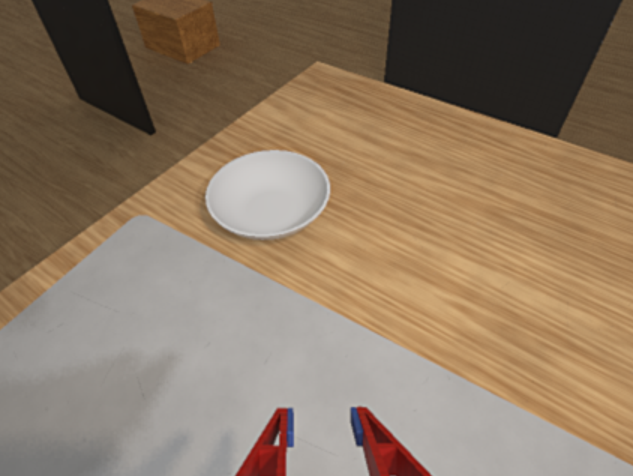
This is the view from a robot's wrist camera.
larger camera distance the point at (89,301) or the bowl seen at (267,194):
The bowl seen at (267,194).
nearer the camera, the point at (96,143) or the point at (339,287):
The point at (339,287).
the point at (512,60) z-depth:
1568 mm.
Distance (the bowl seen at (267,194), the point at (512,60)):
1409 mm.
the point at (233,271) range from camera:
448 mm.
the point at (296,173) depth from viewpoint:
521 mm.
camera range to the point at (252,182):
522 mm.
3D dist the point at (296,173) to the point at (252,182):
53 mm.
